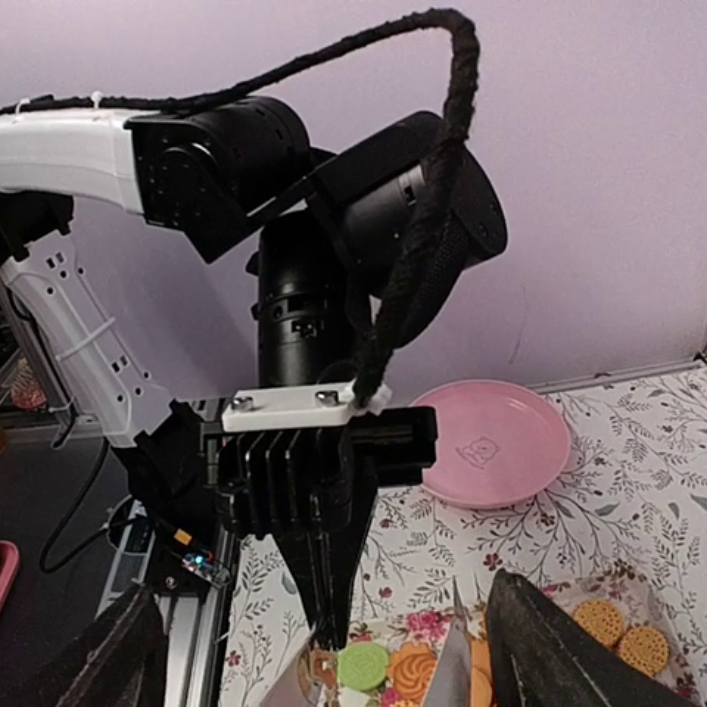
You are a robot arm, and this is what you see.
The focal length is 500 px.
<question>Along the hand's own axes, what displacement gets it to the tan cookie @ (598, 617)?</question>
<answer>23.2 cm to the right, then 25.8 cm down, then 14.5 cm forward</answer>
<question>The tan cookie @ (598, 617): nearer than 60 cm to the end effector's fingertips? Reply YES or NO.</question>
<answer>YES</answer>
